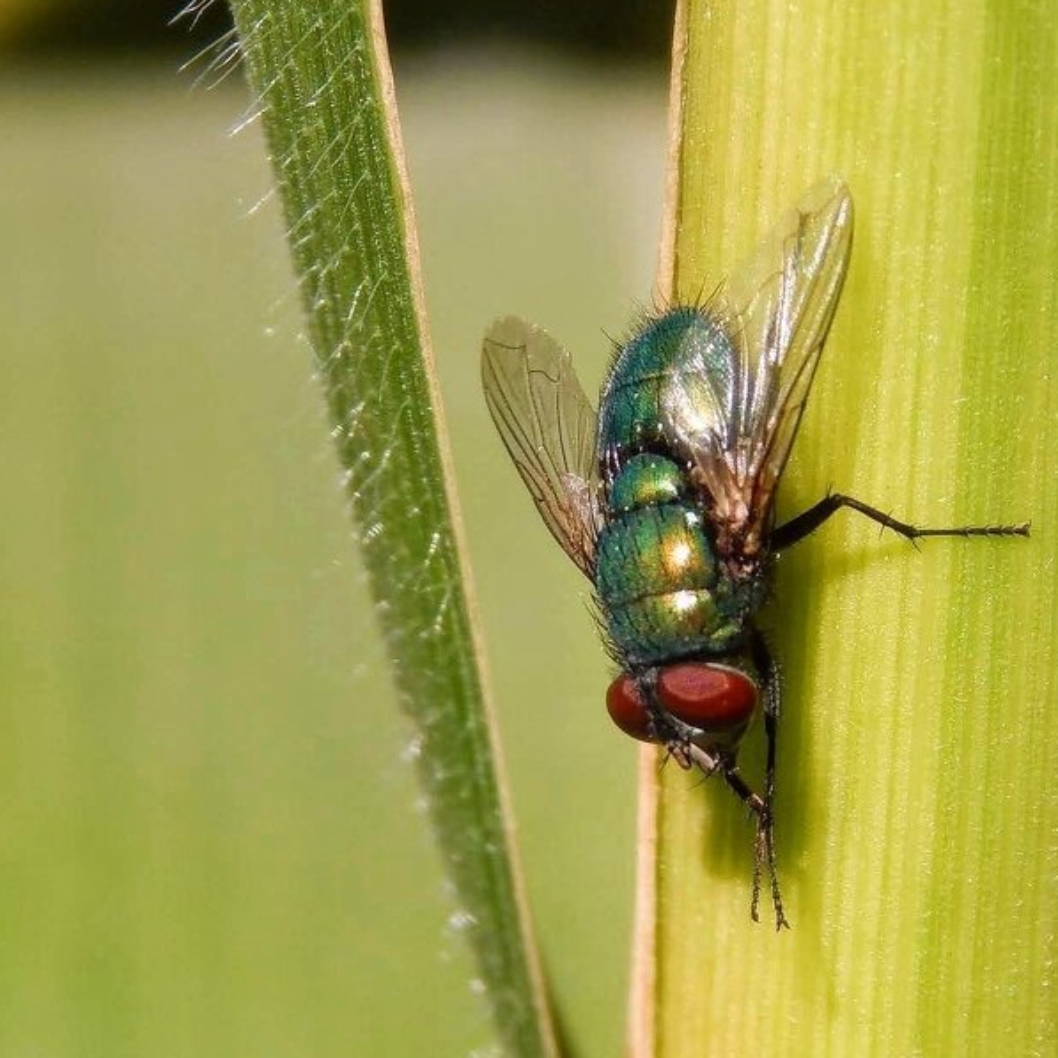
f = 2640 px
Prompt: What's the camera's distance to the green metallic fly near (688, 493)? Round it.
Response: It's roughly 5 cm from the lens.

